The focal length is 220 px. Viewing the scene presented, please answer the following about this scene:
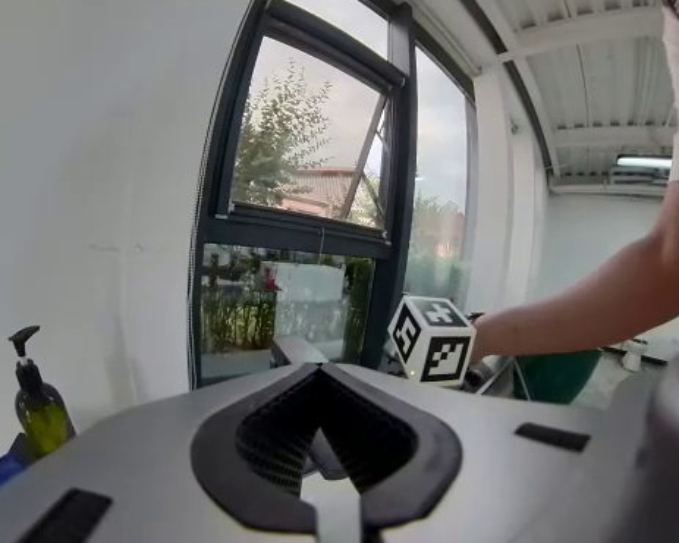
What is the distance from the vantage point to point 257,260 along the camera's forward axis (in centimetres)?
78.7

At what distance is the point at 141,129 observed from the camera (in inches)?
8.29

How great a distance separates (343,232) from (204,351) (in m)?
0.70

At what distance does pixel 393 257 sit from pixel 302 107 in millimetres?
702

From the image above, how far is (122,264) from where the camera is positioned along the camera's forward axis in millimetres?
231

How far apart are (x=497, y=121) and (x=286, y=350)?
6.206 ft

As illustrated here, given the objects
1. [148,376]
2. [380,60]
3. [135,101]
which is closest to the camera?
[135,101]

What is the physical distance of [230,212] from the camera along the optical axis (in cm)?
54.7

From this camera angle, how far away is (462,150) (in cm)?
155.4

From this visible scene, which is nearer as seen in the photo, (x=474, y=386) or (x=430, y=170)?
(x=474, y=386)

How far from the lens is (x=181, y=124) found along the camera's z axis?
0.24 m

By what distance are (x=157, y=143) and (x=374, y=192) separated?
0.85 meters

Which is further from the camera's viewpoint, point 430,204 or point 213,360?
point 430,204

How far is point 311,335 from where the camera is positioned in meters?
1.00

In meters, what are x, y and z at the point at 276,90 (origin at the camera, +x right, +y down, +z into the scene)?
(-0.213, -0.645, 0.624)

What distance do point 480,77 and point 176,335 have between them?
2.31 m

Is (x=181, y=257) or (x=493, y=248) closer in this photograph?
(x=181, y=257)

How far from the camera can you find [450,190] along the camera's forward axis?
148.5cm

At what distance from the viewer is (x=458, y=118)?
4.850 ft

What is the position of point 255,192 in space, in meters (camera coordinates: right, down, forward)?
(-0.265, -0.251, 0.647)

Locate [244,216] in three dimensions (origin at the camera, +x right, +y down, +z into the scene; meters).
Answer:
(-0.265, -0.153, 0.570)

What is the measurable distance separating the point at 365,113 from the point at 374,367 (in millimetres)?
1173

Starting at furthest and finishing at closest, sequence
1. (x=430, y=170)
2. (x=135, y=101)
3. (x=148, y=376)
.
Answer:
(x=430, y=170) → (x=148, y=376) → (x=135, y=101)
